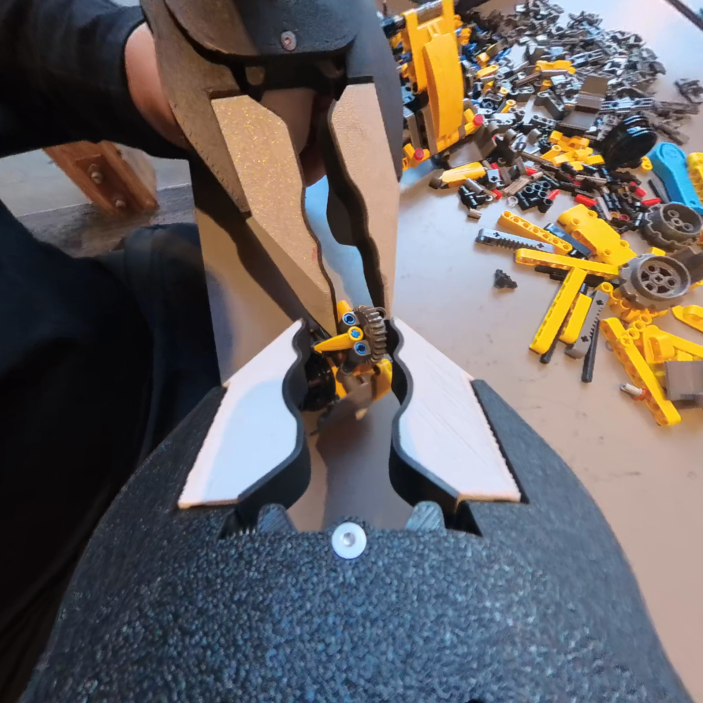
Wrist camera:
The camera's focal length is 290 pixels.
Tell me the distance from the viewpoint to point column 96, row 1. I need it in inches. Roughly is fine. 7 in.
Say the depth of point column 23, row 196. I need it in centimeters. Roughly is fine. 111 cm.
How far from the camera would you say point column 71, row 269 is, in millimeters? 228 mm.
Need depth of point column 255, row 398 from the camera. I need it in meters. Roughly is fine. 0.09 m.
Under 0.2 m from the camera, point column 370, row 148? Yes.
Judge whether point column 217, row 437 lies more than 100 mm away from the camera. No.
